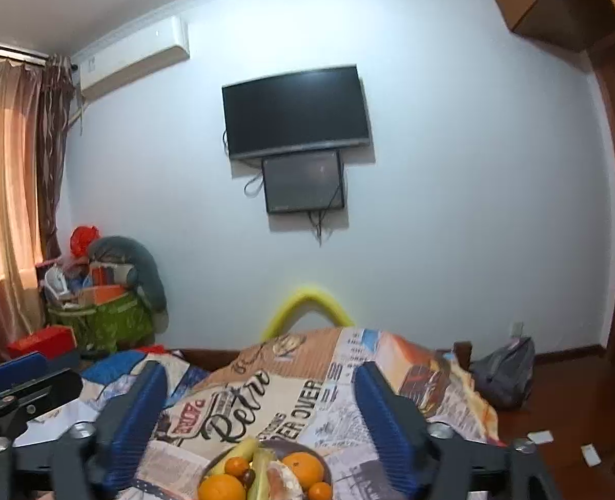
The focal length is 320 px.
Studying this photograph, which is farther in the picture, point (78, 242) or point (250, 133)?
point (78, 242)

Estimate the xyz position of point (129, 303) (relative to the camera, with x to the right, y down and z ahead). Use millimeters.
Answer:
(-1020, 295, 1610)

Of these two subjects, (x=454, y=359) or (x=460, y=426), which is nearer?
(x=460, y=426)

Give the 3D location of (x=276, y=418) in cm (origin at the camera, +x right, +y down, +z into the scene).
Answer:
(-5.6, 34.3, 58.5)

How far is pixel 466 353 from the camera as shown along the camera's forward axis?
3.165ft

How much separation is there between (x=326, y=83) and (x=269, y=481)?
5.329ft

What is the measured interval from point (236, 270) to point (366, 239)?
72.4 cm

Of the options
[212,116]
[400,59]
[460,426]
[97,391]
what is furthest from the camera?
[212,116]

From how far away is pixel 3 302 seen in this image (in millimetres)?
1191

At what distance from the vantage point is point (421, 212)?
5.130 ft

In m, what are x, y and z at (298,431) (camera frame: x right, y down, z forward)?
(-0.009, 0.343, 0.535)

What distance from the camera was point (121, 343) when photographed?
1461 millimetres

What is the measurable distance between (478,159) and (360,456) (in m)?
1.574

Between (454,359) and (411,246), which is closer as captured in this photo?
(454,359)

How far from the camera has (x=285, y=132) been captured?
1526 mm

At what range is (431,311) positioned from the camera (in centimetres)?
162.1

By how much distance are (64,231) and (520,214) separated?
2963 mm

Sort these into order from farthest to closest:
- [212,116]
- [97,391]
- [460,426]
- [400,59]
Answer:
[212,116]
[400,59]
[97,391]
[460,426]

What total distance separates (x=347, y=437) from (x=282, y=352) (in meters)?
0.364

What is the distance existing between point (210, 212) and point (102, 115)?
1.143 meters

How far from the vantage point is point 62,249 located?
1.778m

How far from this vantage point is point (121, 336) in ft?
4.857

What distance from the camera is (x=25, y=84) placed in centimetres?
132.7
